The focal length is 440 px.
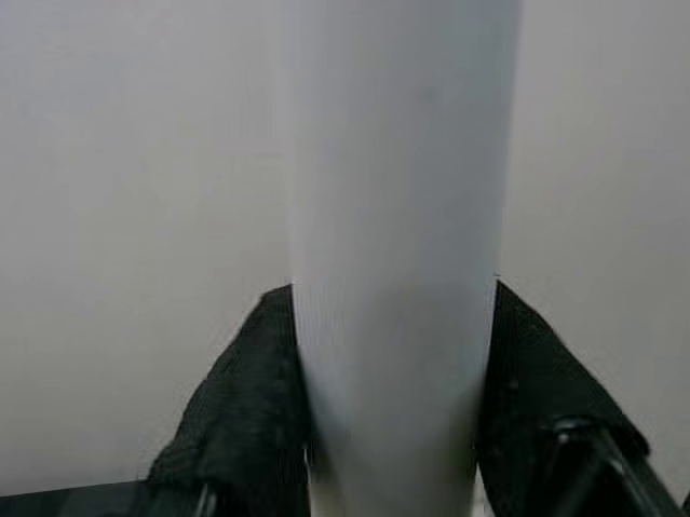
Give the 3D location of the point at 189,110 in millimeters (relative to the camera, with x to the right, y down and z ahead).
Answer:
(-109, -104, 311)

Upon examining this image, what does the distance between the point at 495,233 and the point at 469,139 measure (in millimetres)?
15

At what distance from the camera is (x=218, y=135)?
32.2 centimetres

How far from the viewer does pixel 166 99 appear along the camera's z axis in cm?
30.6

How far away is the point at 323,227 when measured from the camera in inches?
2.37

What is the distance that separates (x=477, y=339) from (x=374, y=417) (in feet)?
0.061

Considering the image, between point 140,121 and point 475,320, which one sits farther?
point 140,121

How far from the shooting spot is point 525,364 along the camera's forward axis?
6.2 centimetres

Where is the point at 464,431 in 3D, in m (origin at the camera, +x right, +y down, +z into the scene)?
(0.019, 0.027, 0.068)

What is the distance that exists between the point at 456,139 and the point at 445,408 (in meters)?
0.038

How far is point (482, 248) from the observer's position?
61mm

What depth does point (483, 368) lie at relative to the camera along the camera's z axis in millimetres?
67

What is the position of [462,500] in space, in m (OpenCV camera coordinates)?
(0.021, 0.042, 0.077)

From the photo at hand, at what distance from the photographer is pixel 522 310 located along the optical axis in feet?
0.251

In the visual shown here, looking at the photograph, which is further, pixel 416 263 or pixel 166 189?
pixel 166 189

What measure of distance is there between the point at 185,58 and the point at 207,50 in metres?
0.016

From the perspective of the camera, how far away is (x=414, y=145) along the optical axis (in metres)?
0.054

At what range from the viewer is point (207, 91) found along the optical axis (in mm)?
306

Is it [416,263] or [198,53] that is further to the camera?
[198,53]

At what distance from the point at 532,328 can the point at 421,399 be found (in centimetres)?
2.3
